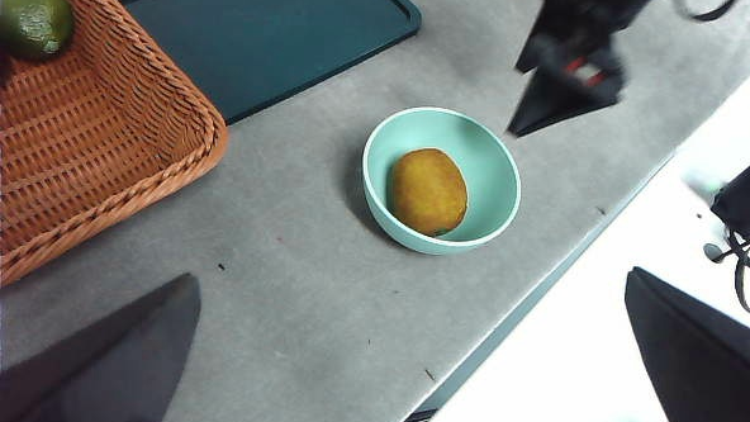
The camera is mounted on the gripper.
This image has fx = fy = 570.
Prompt: Moving the mint-green bowl at (497, 151) away from the photo's centre by pulling: which side is the puller on, right or left?
Response: Right

Prompt: If the gripper ignored the item closer to the image's bottom edge, which of the yellow-brown fruit or the green fruit at (32, 12) would it pick?
Response: The green fruit

Prompt: Suppose the green fruit at (32, 12) is moved to where the yellow-brown fruit now sits. Which way does it go in the image, right or left?
Response: Right

Prompt: Starting from the centre of the picture, which direction leads away from the wicker basket at (95, 141), left or right?
Response: Right

Prompt: Which of the green fruit at (32, 12) or the yellow-brown fruit does not have the other one to its right, from the camera's view?
Response: The yellow-brown fruit

